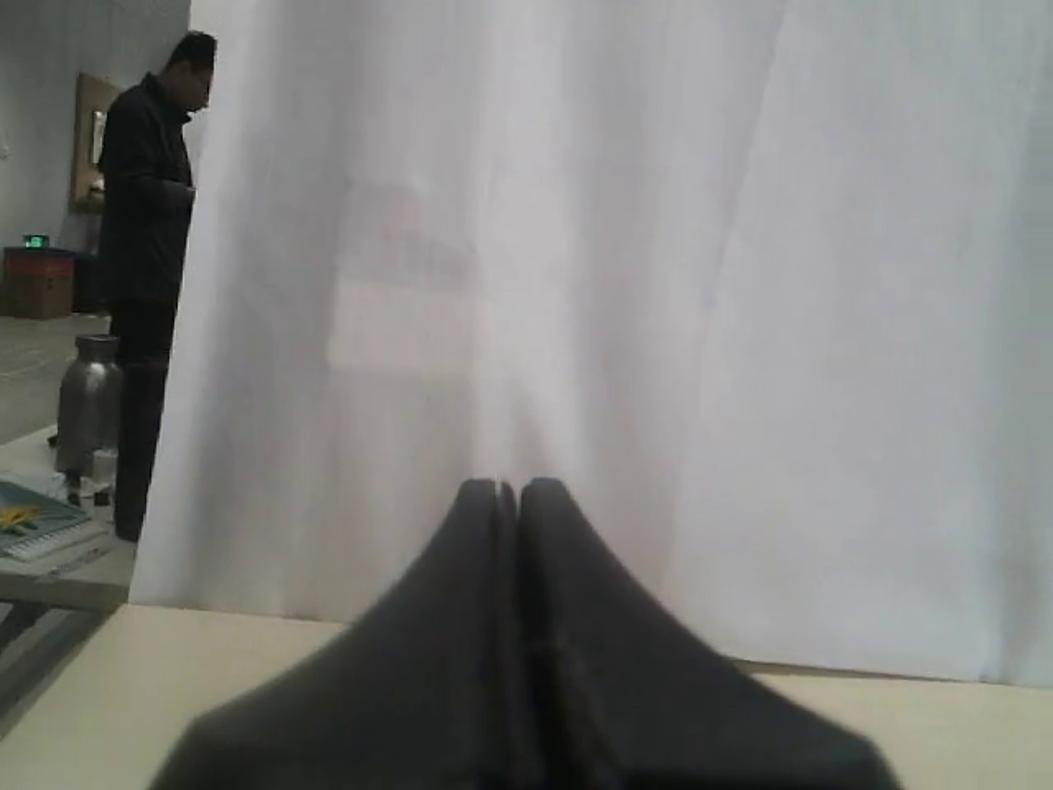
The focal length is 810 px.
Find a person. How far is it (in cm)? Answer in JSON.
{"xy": [153, 247], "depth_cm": 210.7}
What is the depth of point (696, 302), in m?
0.642
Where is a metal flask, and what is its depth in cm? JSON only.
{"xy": [88, 397], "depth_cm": 88.2}
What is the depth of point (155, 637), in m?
0.593
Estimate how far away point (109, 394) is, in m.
0.888
